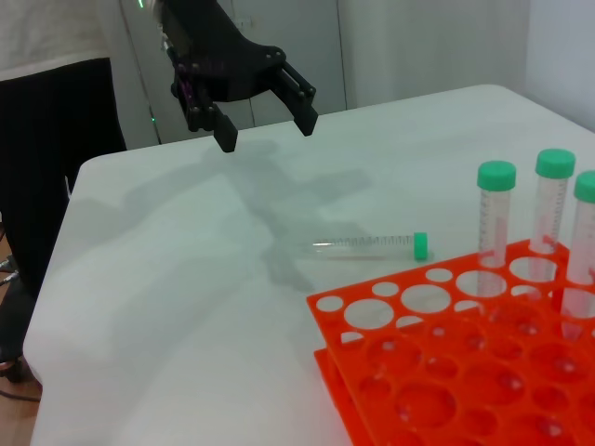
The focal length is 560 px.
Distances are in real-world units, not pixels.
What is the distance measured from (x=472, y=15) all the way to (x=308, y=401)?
759 millimetres

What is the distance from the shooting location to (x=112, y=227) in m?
0.60

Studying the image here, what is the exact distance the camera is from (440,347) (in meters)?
0.32

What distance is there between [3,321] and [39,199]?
74.7cm

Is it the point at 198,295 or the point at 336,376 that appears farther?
the point at 198,295

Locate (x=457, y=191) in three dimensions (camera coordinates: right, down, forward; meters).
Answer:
(0.162, -0.034, 0.594)

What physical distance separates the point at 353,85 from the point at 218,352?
1254 mm

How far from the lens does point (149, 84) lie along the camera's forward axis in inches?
61.97

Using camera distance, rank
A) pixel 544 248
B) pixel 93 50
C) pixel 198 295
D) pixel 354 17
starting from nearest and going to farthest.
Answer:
1. pixel 544 248
2. pixel 198 295
3. pixel 93 50
4. pixel 354 17

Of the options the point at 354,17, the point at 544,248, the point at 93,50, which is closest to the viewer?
the point at 544,248

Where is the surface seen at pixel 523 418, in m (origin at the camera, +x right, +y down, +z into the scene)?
(0.105, 0.093, 0.272)

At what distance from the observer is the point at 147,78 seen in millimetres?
1567

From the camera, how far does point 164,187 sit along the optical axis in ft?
2.19

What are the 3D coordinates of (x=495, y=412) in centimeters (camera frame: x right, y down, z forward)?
(9.1, 8.9, 27.0)

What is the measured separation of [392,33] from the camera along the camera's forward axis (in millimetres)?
1243

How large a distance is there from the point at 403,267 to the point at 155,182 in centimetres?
33.9

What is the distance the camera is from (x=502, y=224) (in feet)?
1.11

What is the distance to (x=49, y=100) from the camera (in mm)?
1013

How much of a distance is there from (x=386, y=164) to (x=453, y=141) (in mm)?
103

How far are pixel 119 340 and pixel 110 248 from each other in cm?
14.5

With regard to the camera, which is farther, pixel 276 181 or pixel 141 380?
pixel 276 181

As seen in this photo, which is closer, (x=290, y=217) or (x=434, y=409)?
(x=434, y=409)

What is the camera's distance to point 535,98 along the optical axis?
0.81 m
